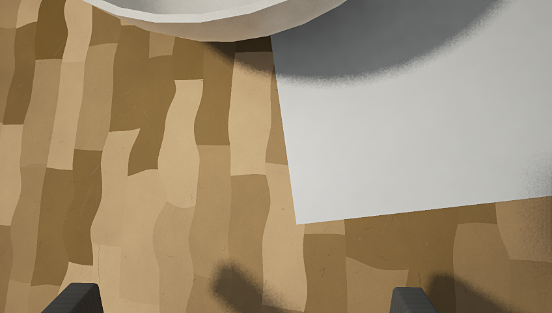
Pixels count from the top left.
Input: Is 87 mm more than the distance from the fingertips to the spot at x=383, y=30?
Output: No
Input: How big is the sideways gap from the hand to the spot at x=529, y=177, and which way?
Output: 12.4 cm right
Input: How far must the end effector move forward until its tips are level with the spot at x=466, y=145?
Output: 4.4 cm
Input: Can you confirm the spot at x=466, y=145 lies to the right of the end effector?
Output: Yes
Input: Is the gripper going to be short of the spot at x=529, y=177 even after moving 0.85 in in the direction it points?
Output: Yes
